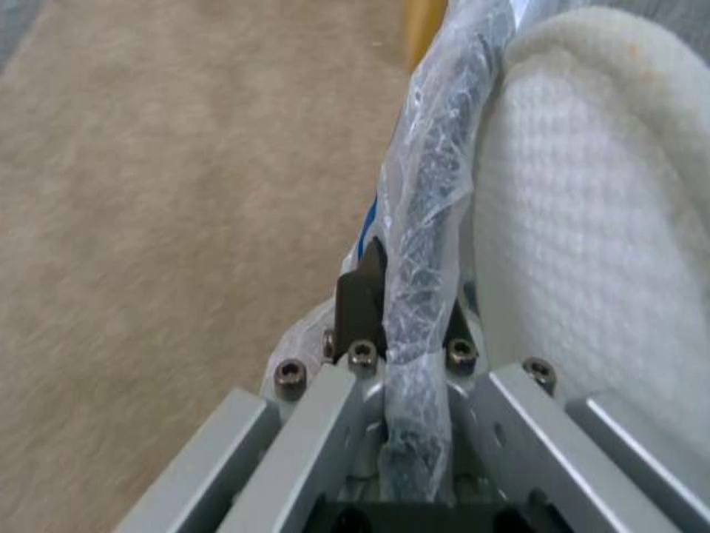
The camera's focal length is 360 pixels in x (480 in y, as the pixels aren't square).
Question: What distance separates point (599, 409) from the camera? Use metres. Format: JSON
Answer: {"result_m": 0.080}

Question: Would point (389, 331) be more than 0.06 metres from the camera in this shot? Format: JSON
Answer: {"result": true}

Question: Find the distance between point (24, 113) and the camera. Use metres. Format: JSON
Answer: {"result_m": 0.443}

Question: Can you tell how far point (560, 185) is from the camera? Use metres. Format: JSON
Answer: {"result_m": 0.114}

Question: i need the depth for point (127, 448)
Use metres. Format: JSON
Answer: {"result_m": 0.320}

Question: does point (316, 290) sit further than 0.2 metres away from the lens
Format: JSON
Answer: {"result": true}

